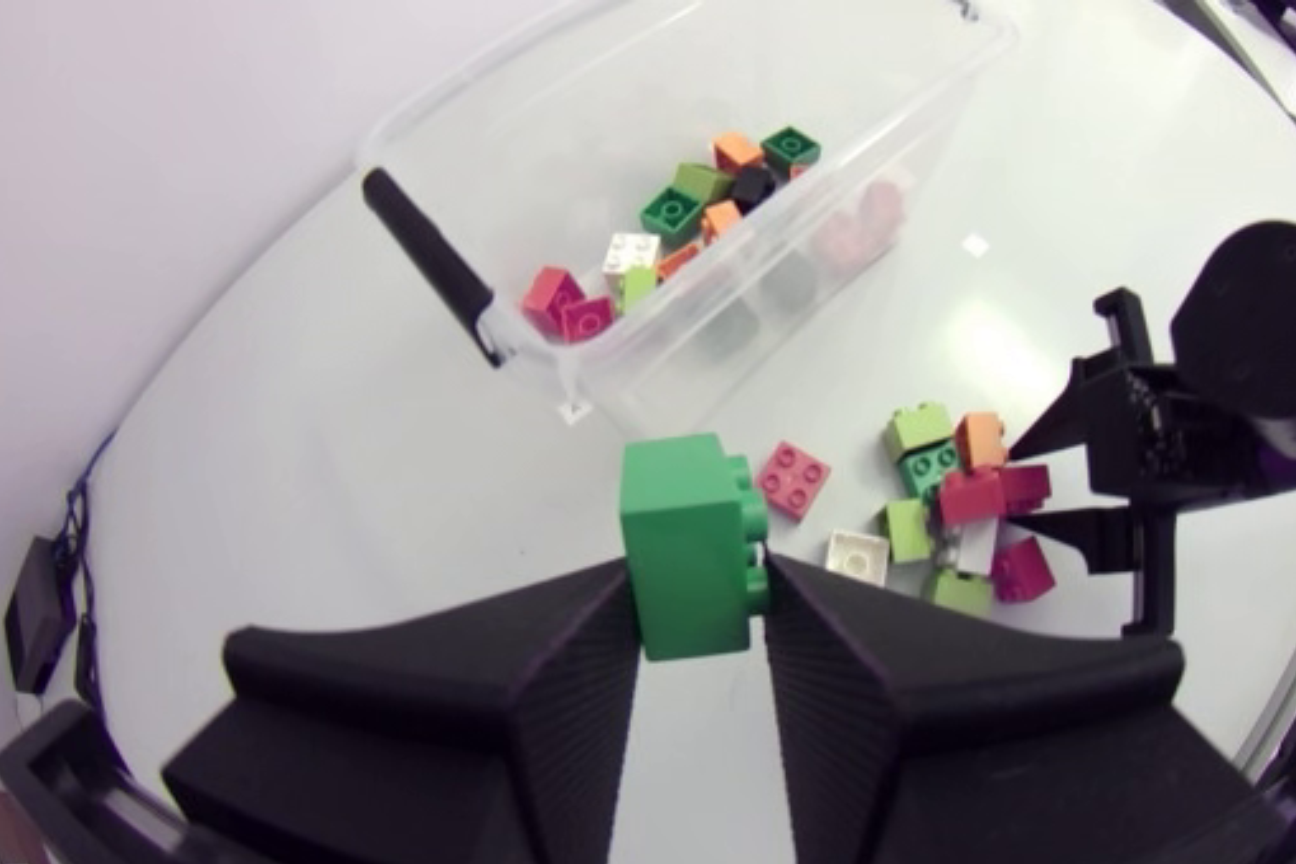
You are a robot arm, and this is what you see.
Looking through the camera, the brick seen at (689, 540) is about 10 centimeters away.
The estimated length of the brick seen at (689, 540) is 4 centimeters.
